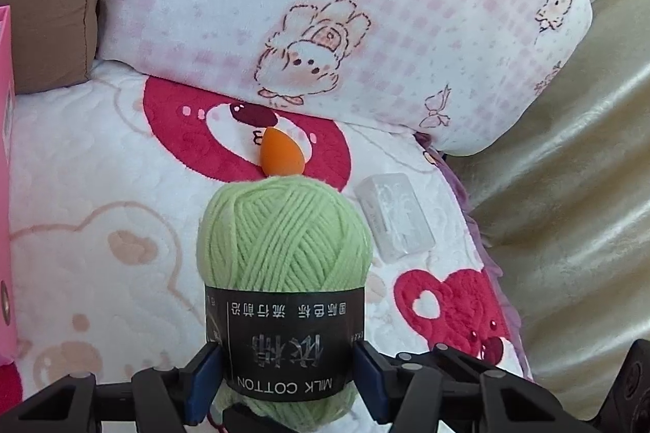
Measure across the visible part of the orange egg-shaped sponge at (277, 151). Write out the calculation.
True size ≈ 3.6 cm
Edges: (260, 151), (301, 151)
Apparent size = 301 − 260 = 41 px
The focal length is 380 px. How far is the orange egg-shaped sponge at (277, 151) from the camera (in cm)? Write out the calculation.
Depth = focal length × true size ÷ apparent size = 380 × 3.6 ÷ 41 = 33.4 cm
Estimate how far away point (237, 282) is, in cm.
13.6
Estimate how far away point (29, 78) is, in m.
0.234
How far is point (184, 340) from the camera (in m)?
0.253
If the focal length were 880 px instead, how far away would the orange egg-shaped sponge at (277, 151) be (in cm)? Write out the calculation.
Depth = focal length × true size ÷ apparent size = 880 × 3.6 ÷ 41 = 77.3 cm
